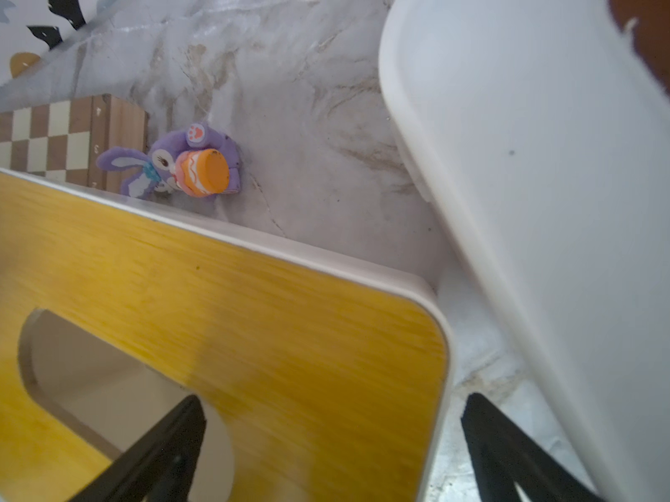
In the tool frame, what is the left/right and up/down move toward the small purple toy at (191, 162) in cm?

left 8.3 centimeters, up 5.8 centimeters

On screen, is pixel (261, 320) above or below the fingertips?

above

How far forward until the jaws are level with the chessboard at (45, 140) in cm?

16.9 centimeters

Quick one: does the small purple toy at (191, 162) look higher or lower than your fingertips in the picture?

higher

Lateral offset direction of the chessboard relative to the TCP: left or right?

left

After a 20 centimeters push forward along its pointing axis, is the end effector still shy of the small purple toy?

no

